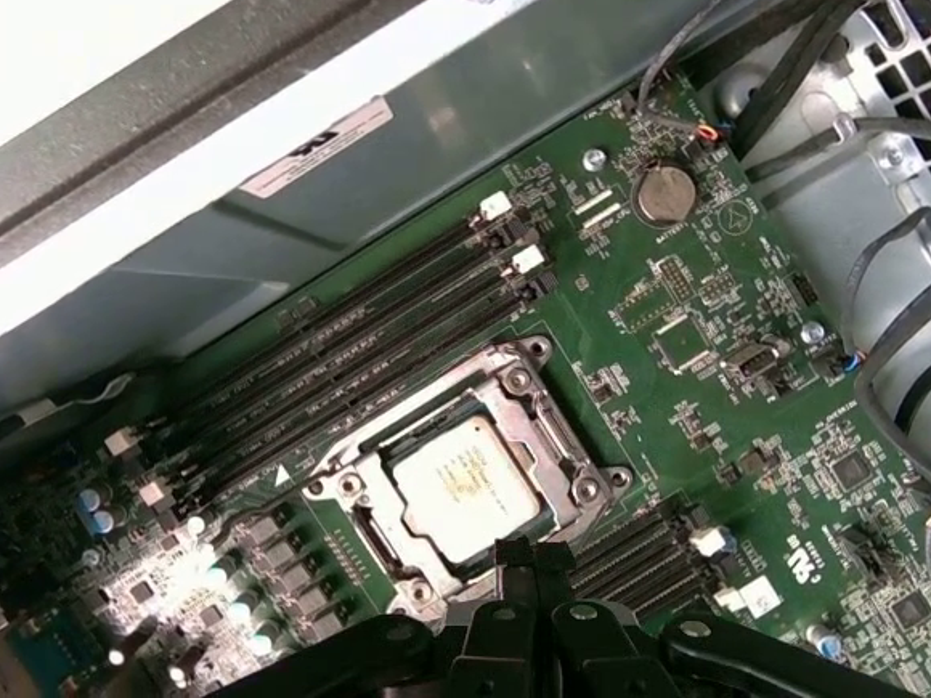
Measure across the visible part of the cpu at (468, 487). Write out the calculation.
Physical size ≈ 4.4 cm
Edges: (408, 527), (511, 459)
Apparent size = √((511 - 408)² + (527 - 459)²) = 123 px
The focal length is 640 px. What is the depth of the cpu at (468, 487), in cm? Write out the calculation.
Distance = focal length × physical size / apparent size = 640 × 4.4 / 123 = 22.9 cm
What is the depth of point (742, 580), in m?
0.233
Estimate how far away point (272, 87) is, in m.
0.076
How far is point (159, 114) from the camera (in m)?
0.075
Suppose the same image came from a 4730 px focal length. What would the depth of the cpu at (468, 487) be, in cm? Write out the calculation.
Distance = focal length × physical size / apparent size = 4730 × 4.4 / 123 = 169.2 cm
